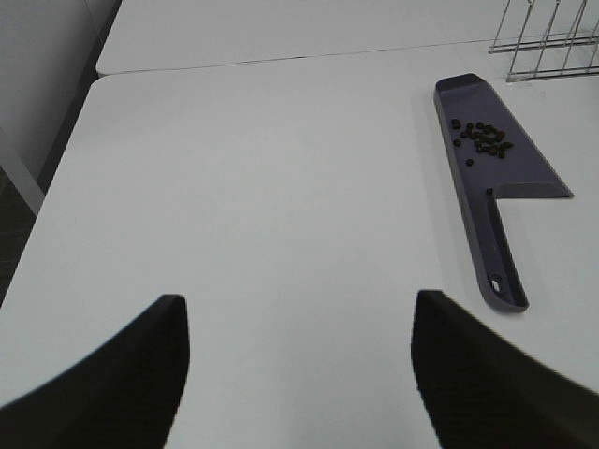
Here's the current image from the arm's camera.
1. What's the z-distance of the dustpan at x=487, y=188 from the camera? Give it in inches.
18.9 inches
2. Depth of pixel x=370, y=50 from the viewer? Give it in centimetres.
67.0 centimetres
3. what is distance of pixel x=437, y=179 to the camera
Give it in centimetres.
50.3 centimetres
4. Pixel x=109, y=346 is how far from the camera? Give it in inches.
3.6 inches
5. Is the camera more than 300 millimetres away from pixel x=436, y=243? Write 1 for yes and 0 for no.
1
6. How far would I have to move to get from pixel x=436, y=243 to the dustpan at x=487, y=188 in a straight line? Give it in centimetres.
8.8 centimetres
